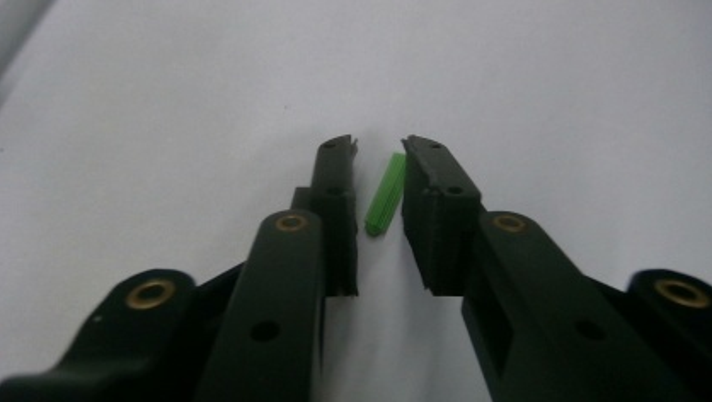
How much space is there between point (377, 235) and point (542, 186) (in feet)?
0.186

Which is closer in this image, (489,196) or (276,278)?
(276,278)

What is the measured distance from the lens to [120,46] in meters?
0.113

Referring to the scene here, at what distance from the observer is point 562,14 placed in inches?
5.21

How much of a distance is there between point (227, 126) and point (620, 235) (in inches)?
5.10

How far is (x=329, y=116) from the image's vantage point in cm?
11.6

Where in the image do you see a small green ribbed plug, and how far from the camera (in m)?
(384,195), 0.111 m

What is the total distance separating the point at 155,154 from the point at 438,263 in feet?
0.283

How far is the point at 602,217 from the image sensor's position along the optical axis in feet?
0.390

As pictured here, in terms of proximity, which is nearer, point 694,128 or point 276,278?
point 276,278

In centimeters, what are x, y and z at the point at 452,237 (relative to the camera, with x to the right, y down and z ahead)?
(2.1, 0.8, 8.1)

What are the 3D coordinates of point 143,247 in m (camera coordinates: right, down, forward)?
(-0.060, 0.013, 0.104)

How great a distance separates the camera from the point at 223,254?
0.105 m

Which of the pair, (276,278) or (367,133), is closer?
(276,278)

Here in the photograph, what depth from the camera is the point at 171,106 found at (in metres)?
0.112

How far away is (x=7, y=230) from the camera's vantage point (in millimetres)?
101

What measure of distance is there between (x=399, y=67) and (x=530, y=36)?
0.050 metres

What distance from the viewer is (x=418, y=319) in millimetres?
107
